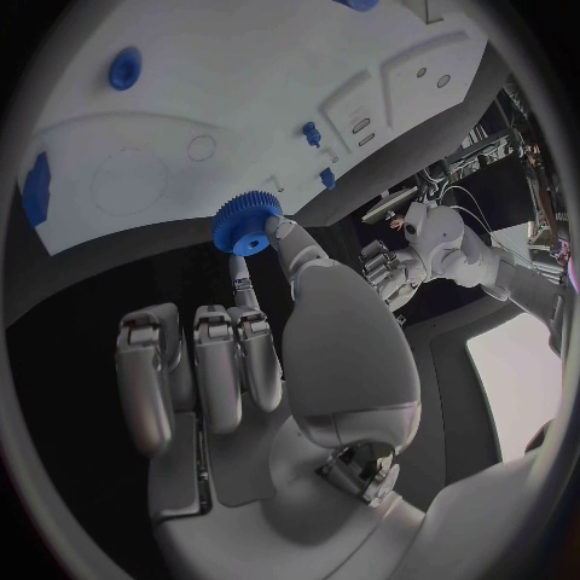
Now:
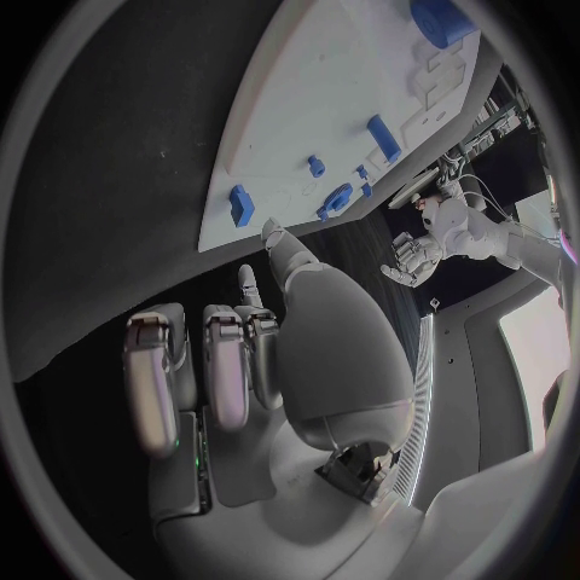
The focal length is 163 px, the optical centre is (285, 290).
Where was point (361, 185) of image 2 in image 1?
[321, 170]
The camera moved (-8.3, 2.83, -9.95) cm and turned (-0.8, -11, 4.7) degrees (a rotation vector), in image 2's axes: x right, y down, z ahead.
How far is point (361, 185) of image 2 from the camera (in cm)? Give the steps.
Same point in image 1: (321, 170)
Lens distortion: too large to triangulate
Estimated depth ~ 29.8 cm
